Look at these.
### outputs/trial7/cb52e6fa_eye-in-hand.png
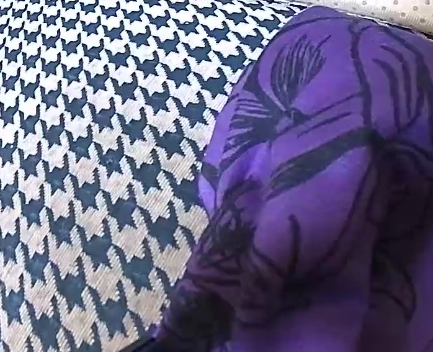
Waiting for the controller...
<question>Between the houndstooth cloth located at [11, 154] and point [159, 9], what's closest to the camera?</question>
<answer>the houndstooth cloth located at [11, 154]</answer>
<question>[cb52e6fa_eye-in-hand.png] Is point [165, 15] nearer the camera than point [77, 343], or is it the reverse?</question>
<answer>point [77, 343]</answer>
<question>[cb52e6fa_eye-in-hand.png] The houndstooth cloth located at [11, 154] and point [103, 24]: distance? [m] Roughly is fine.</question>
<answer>0.12 m</answer>
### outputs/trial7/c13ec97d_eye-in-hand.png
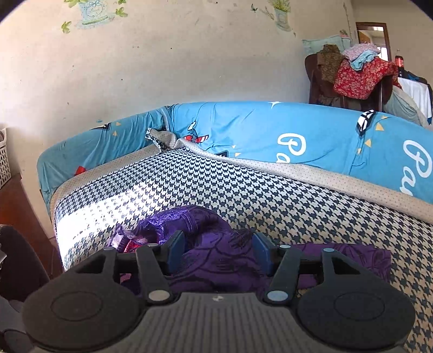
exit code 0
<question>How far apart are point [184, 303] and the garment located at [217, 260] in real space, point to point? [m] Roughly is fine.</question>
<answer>0.13 m</answer>
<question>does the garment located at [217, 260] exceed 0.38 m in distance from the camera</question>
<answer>no</answer>
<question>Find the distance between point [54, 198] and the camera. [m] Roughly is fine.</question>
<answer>0.56 m</answer>
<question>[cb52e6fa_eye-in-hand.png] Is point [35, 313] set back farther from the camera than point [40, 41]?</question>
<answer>no</answer>
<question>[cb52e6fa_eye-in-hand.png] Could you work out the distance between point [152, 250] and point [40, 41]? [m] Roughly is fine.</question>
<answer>0.22 m</answer>
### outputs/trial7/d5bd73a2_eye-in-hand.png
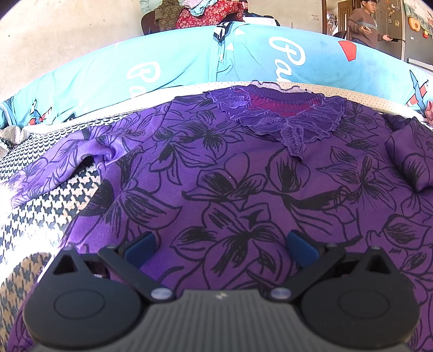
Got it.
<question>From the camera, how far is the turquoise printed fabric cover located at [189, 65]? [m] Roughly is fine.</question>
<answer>0.38 m</answer>
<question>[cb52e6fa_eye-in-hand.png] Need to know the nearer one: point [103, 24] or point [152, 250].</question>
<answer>point [152, 250]</answer>
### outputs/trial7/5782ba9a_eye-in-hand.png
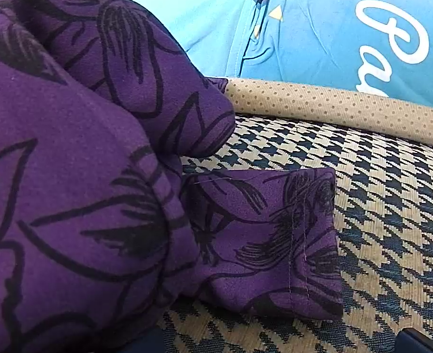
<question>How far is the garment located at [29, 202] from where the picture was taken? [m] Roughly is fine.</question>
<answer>0.07 m</answer>
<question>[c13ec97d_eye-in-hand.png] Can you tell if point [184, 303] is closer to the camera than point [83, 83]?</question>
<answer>yes</answer>
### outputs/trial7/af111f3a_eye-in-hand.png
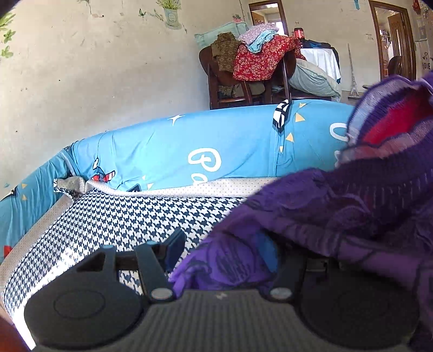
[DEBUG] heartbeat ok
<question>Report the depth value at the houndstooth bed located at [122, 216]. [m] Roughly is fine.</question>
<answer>0.49 m</answer>
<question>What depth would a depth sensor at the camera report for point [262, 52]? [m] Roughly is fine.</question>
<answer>1.02 m</answer>
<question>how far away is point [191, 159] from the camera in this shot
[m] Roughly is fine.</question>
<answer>0.48 m</answer>
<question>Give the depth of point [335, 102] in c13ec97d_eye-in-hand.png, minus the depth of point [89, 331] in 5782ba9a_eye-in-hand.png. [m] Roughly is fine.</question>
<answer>1.16 m</answer>
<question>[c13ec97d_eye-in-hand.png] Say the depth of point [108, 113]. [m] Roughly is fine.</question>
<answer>0.78 m</answer>
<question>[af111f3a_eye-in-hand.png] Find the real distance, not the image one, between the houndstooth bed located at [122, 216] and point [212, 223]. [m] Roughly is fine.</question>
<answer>0.26 m</answer>
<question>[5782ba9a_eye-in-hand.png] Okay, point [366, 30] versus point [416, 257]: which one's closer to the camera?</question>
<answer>point [416, 257]</answer>
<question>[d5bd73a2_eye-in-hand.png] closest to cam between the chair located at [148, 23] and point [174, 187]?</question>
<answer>point [174, 187]</answer>
